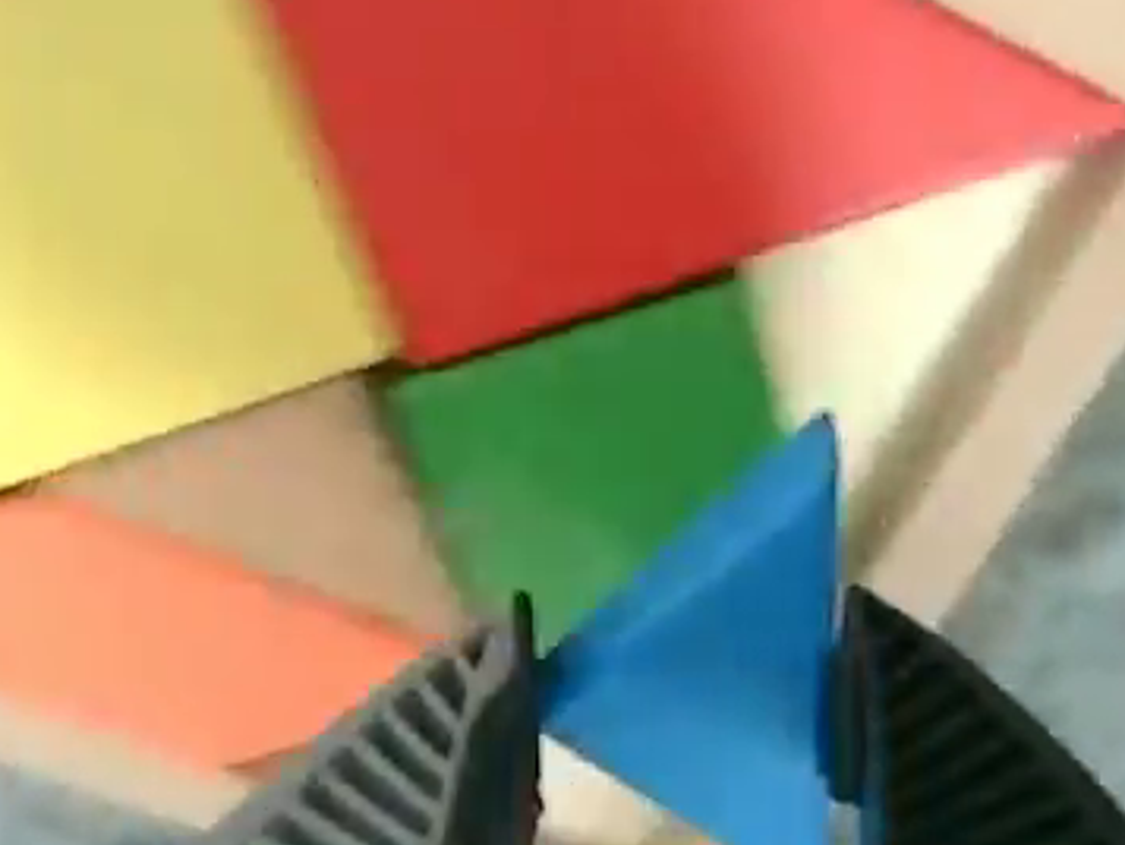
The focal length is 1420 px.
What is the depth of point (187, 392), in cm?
13.4
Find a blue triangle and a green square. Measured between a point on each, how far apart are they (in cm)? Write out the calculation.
Blue triangle: at (691, 685), depth: about 12.4 cm
Green square: at (571, 449), depth: about 13.8 cm
Difference across the image: about 2.4 cm
Depth difference = 13.8 - 12.4 = 1.4 cm
Total distance = sqrt(difference across the image^2 + depth difference^2) = sqrt(2.4^2 + 1.4^2) = 2.8 cm
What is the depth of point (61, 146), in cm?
12.4
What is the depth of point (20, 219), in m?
0.127
